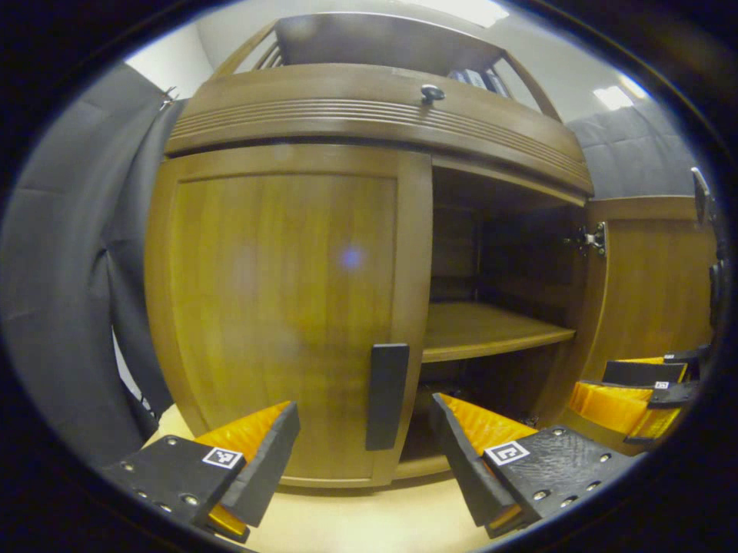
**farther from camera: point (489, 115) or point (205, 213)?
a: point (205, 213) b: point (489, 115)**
b: point (489, 115)

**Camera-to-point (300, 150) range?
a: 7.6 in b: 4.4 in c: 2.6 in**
a: 7.6 in

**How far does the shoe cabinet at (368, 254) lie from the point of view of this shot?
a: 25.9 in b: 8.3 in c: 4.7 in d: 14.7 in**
b: 8.3 in

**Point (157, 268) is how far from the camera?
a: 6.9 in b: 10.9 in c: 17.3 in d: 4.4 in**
a: 6.9 in

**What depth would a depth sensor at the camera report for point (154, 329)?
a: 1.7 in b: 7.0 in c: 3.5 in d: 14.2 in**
b: 7.0 in

